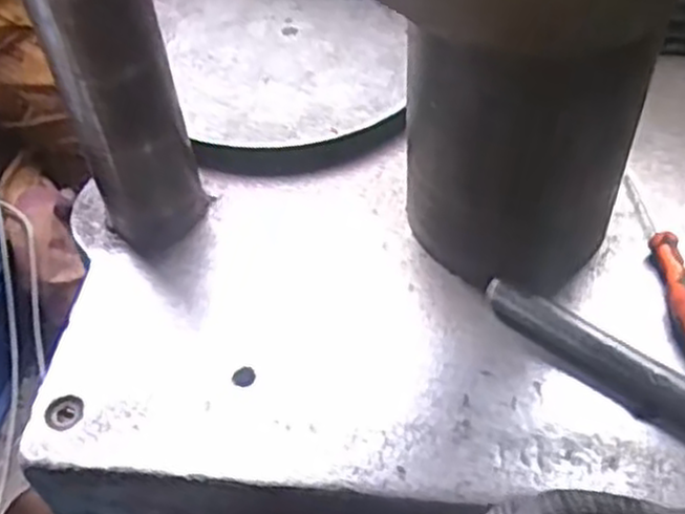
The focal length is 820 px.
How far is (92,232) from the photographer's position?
1.822ft

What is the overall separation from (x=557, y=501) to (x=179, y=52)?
495mm

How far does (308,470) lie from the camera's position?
1.428 ft

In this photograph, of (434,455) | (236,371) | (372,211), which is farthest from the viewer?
(372,211)

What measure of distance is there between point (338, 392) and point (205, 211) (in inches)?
6.71

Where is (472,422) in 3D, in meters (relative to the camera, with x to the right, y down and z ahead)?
(0.071, 0.090, 0.446)

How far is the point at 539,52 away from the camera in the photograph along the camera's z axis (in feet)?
1.18

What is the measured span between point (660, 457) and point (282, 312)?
0.753ft

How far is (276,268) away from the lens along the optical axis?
0.53 m

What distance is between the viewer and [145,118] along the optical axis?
19.20 inches

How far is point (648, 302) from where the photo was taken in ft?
1.64

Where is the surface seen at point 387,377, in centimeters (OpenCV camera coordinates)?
(2.6, 6.9, 47.0)

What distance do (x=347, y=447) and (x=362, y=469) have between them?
0.049 feet

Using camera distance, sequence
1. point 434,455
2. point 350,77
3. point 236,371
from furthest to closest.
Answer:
point 350,77 → point 236,371 → point 434,455

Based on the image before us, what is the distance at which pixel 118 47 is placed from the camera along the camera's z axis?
447 mm

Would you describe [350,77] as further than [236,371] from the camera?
Yes

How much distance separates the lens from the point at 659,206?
21.37 inches

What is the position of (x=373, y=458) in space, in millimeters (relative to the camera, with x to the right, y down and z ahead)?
(17, 108, 437)

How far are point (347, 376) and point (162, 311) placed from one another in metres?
0.12

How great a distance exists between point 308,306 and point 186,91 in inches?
8.09

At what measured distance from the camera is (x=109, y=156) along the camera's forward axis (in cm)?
49.6

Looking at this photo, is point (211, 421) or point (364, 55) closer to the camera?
point (211, 421)
